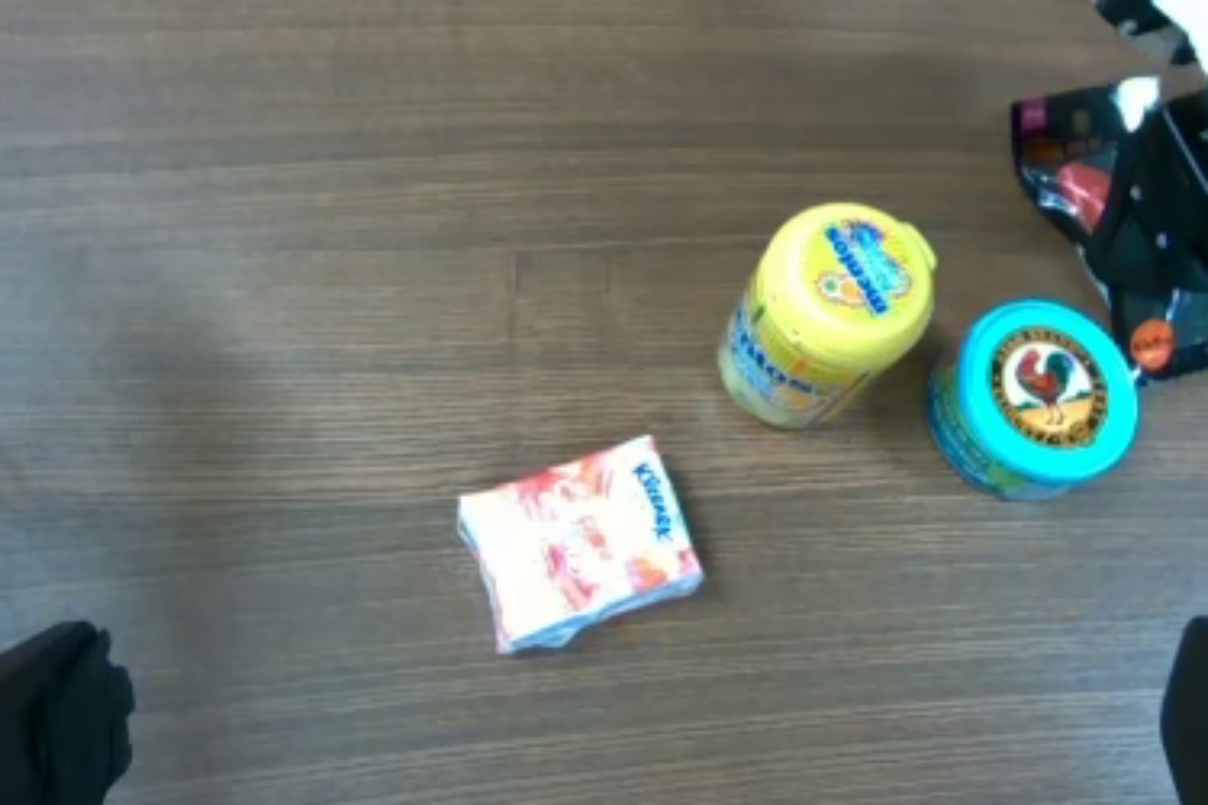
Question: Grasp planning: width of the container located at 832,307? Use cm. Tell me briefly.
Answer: Just about 5 centimeters.

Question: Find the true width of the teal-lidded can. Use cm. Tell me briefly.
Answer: 8 centimeters, roughly.

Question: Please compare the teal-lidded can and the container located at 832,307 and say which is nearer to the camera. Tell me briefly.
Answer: The container is the nearer one.

